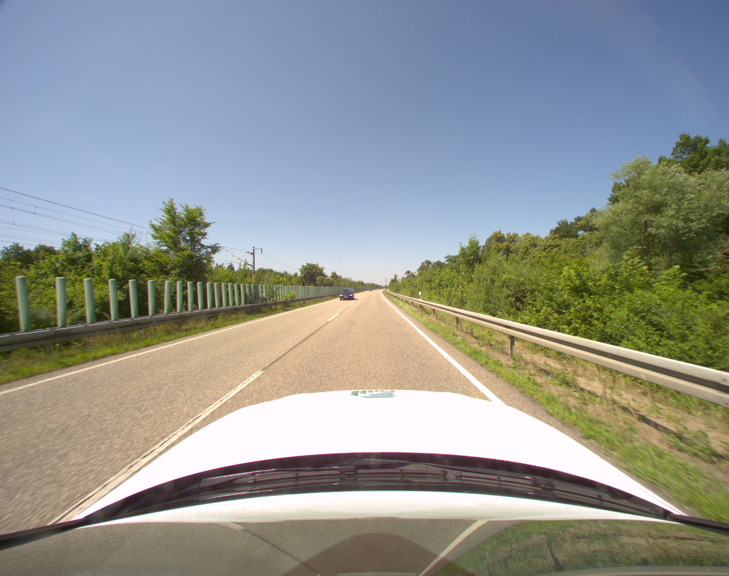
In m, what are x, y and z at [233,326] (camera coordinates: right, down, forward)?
(-5.72, 1.69, 11.46)

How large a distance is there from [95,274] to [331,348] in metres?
14.9

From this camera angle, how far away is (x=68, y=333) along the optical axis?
653 centimetres

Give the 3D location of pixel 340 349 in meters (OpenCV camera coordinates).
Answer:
(-0.74, 1.56, 6.89)

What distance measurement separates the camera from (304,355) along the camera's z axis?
20.7 feet

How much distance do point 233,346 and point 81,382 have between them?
3.15 meters

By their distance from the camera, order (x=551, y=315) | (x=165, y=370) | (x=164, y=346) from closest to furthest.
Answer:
(x=165, y=370), (x=164, y=346), (x=551, y=315)

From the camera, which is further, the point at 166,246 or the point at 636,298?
the point at 166,246

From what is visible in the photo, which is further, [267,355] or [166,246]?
[166,246]

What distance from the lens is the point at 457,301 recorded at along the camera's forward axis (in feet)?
62.4

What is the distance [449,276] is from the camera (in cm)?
2761

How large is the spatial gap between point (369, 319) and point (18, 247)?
4924cm

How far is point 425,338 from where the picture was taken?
8.11 metres

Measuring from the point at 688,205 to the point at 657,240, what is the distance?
5.29 feet

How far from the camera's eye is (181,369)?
535cm

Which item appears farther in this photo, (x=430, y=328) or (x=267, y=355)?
(x=430, y=328)

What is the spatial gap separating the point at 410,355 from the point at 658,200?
1512cm

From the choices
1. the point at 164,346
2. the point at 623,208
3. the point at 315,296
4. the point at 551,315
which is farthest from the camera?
the point at 315,296

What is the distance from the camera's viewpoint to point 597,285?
788 centimetres

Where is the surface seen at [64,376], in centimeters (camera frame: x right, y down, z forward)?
(-565, 165, 506)

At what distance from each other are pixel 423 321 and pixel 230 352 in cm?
781

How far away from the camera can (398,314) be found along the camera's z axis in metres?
15.8

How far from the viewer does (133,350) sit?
7174 mm
